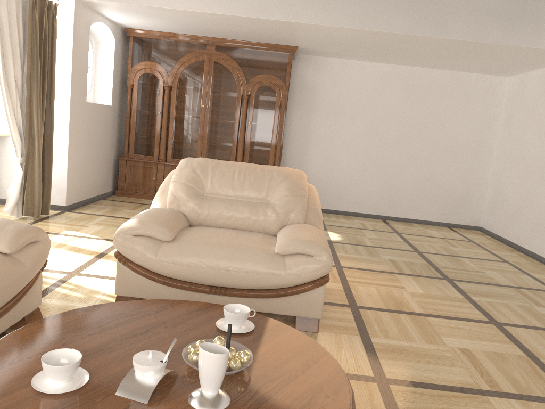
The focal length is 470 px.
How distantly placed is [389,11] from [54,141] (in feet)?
12.7

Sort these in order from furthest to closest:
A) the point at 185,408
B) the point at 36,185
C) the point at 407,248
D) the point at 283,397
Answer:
the point at 407,248 > the point at 36,185 > the point at 283,397 > the point at 185,408

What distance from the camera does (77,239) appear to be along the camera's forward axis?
4.23 meters

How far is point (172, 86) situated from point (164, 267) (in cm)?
432

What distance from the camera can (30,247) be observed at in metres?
2.35

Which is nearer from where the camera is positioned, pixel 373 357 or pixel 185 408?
pixel 185 408

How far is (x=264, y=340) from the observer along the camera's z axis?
174 cm

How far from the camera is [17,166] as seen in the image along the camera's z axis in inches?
183

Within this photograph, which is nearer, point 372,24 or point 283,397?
point 283,397

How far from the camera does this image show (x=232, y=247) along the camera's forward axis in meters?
2.78

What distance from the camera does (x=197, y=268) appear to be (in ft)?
8.98

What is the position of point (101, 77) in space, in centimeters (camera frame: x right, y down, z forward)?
(-228, -169, 630)

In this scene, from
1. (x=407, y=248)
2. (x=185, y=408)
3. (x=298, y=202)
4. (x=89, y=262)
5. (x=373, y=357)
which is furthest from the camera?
(x=407, y=248)

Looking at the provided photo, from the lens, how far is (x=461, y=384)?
2381 millimetres

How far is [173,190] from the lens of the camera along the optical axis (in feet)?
10.8

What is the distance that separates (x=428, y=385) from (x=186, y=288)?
142 cm

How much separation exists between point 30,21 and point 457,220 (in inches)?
242

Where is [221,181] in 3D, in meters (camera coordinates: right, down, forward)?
(-0.36, -0.16, 3.32)

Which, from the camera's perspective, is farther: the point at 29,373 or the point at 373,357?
the point at 373,357

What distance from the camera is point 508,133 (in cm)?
669

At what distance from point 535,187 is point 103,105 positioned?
18.1 feet

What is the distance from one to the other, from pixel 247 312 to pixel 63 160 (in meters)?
4.18

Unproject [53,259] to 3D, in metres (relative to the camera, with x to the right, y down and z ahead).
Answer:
(-1.68, 0.42, 3.62)
